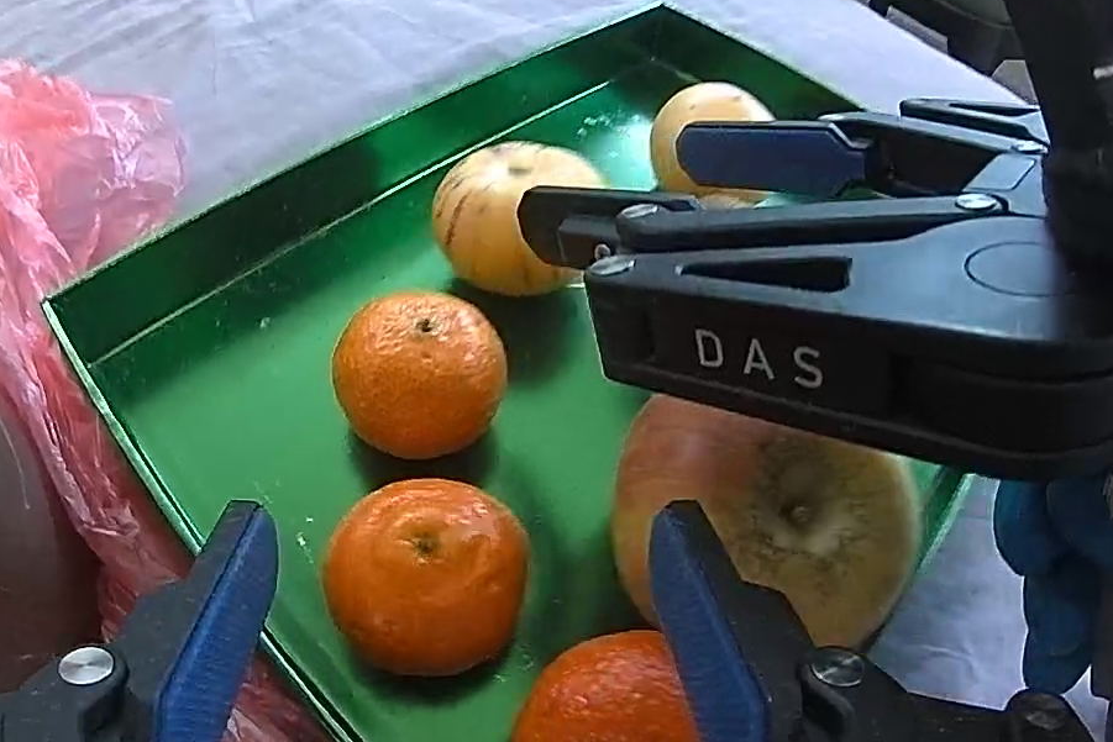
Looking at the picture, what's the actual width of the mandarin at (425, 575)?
4.4 cm
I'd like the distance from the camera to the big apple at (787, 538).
13.1 cm
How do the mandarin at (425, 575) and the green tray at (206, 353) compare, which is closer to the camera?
the mandarin
